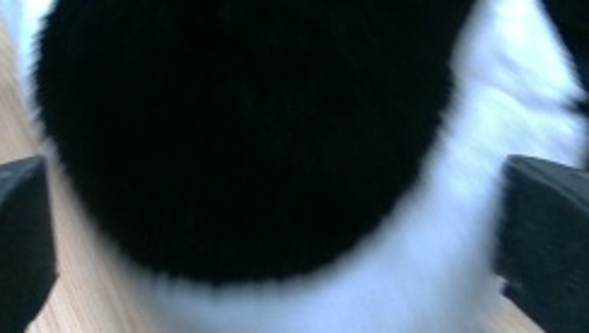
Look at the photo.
**Pick the farther one: the spot at [302, 326] or the spot at [20, 298].**
spot at [302, 326]

**How far does the camera sit from the spot at [532, 88]? Measure in centimeters. Round it.**
12

**Please give distance of the spot at [532, 88] from the spot at [457, 300]. Measure in centimeters. Round it.**
5

**How far does the camera sit from the spot at [421, 254]? Measure in centimeters. Round it.**
11

**Camera-to-spot at [467, 264] range? Measure in centimeters. Round it.**
11

